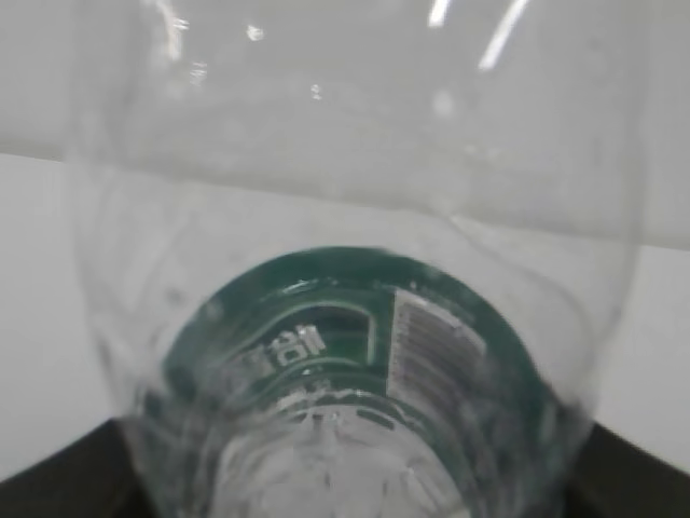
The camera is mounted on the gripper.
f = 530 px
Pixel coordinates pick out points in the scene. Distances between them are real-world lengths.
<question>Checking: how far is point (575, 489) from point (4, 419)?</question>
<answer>23.1 cm</answer>
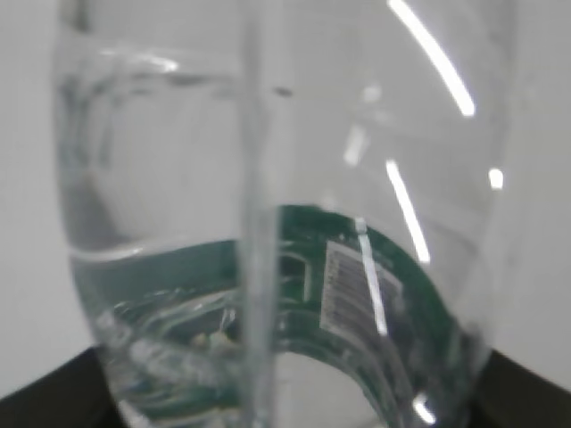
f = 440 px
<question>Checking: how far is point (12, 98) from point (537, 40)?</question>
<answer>37.5 cm</answer>
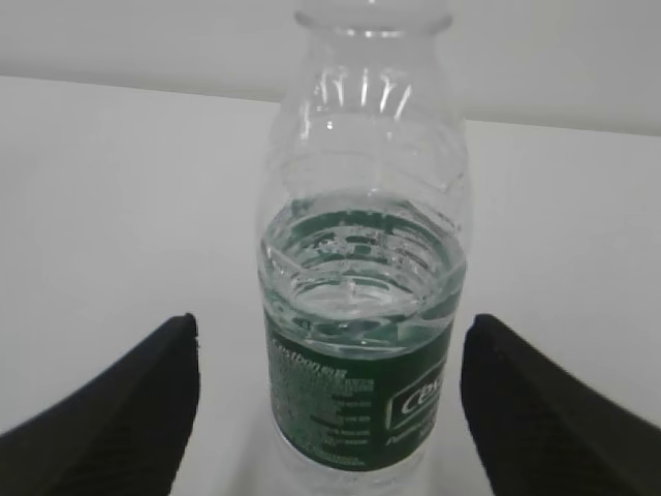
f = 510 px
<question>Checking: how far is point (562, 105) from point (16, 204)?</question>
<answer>41.5 cm</answer>
